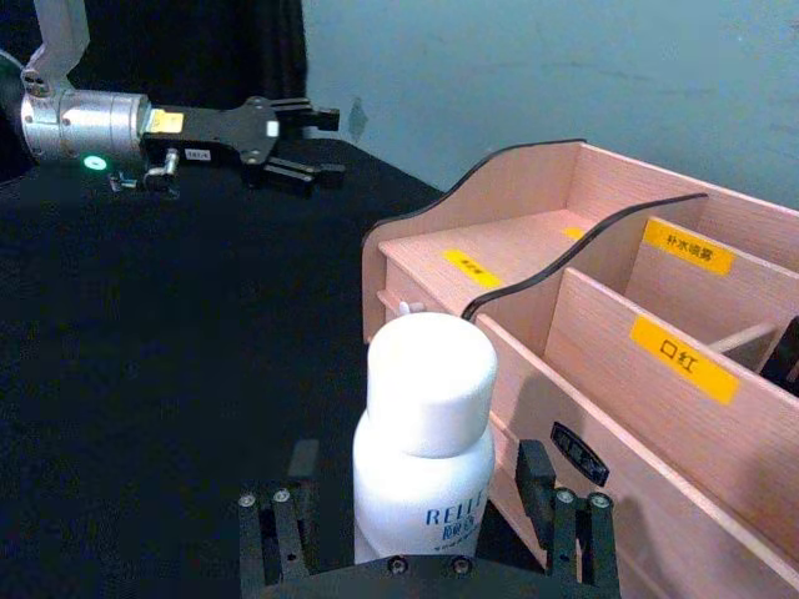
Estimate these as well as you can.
What would you say the width of the rounded cap @ (x=431, y=361) is? Measure in centimeters. Leave out the unit. 3.6
Find the distance between the rounded cap @ (x=431, y=361) and the camera. Measure in centimeters. Leave out the unit. 13.3
